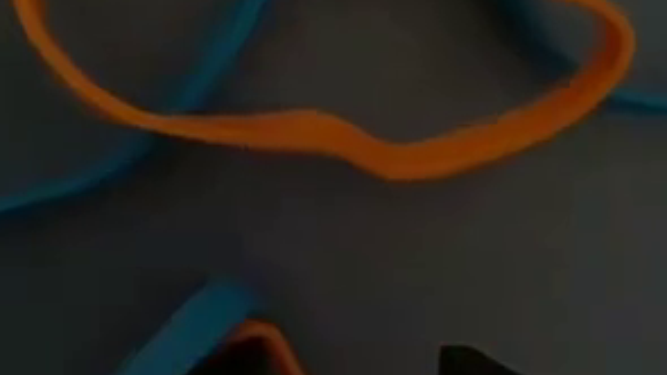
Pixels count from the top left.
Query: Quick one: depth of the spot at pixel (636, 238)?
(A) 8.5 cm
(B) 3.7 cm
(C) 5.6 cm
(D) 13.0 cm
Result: D
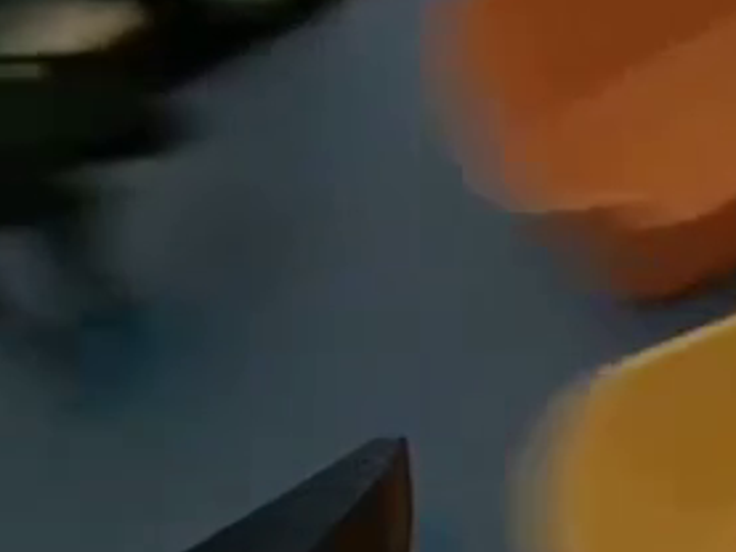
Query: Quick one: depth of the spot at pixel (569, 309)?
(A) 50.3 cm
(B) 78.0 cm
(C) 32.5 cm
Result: C
